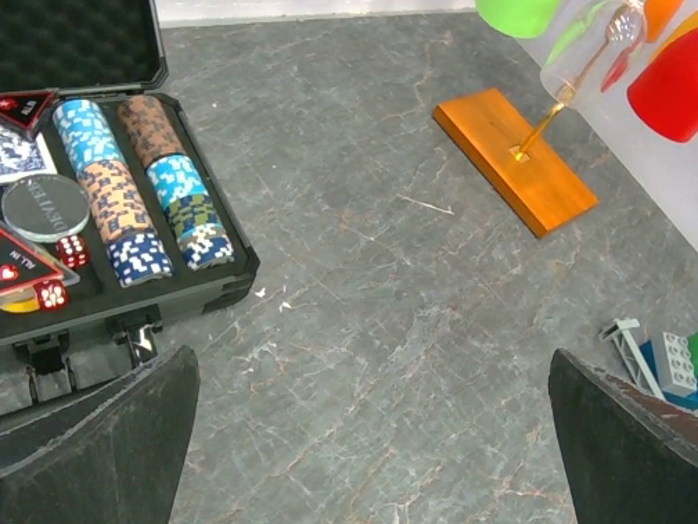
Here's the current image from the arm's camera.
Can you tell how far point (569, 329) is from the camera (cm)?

around 63.9 cm

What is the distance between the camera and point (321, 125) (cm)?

around 69.1 cm

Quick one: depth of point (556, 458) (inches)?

around 21.3 in

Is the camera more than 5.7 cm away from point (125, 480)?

yes

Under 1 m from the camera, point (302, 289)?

yes

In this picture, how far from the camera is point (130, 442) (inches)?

around 4.2 in

